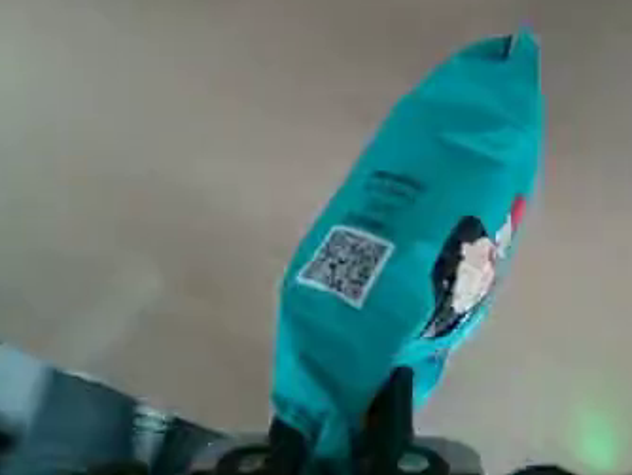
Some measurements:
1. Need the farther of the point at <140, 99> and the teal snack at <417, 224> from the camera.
the point at <140, 99>
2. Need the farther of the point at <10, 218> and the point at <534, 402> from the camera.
the point at <534, 402>
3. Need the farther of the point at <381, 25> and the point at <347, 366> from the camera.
the point at <381, 25>
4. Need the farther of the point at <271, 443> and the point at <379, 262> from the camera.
the point at <379, 262>
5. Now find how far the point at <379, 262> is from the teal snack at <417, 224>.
1.2 centimeters
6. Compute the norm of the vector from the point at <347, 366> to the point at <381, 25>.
35.9 centimeters
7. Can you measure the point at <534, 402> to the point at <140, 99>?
51.2 centimeters
